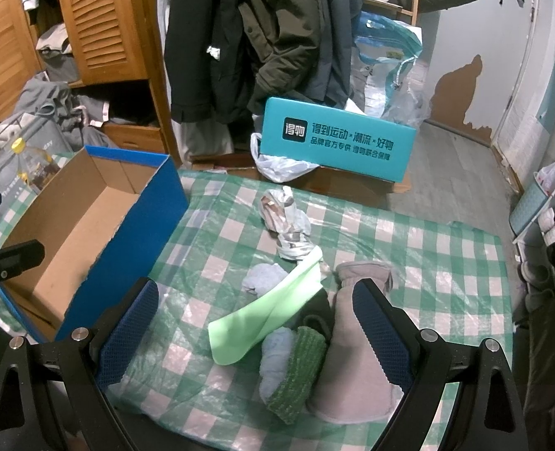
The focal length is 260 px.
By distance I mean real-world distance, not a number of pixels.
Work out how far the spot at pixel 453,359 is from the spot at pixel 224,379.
About 280mm.

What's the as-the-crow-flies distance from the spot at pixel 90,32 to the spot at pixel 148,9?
I get 255mm.

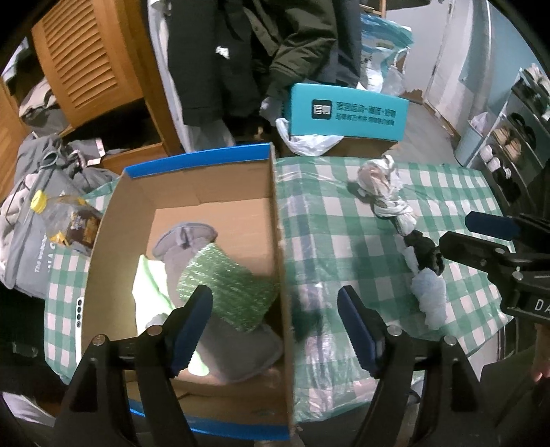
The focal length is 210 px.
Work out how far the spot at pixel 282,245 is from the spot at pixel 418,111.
About 1848mm.

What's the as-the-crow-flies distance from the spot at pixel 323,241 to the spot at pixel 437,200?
I get 293mm.

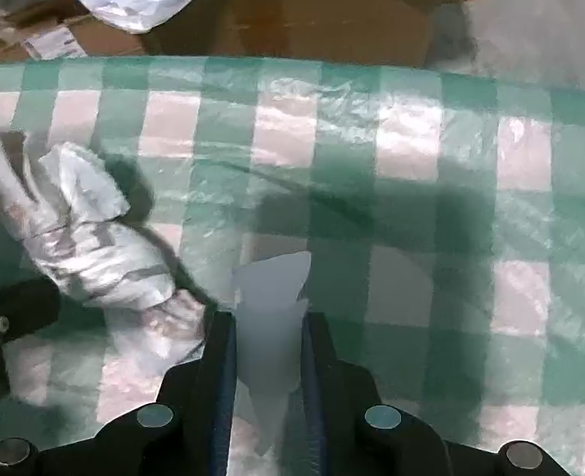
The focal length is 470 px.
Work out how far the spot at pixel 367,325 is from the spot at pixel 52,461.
About 159mm.

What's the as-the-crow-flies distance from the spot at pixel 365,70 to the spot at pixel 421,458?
I get 190mm.

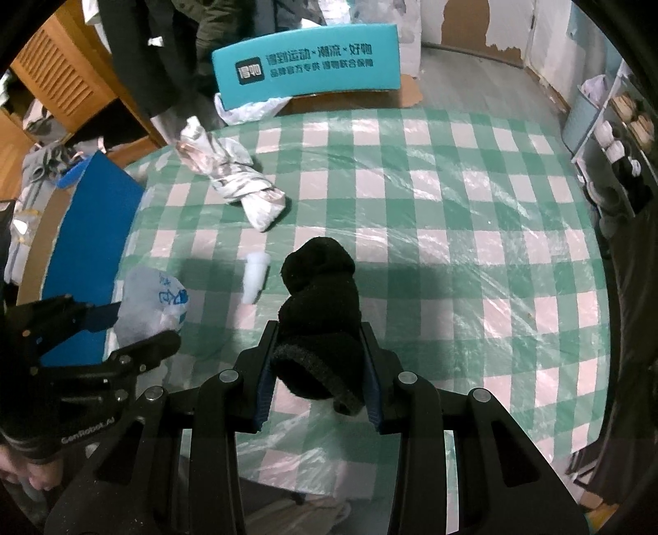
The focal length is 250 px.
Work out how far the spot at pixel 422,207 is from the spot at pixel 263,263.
About 165mm.

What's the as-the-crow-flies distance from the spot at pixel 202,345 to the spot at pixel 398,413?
I get 213mm.

